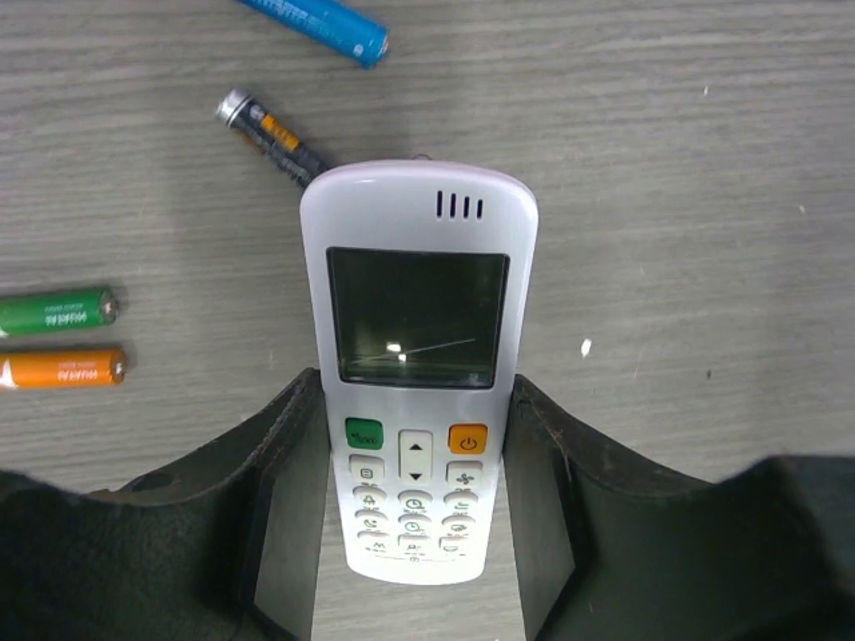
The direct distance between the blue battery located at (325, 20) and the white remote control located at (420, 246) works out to 6.5 cm.
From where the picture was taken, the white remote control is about 10.0 cm away.
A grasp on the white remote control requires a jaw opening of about 4.4 cm.
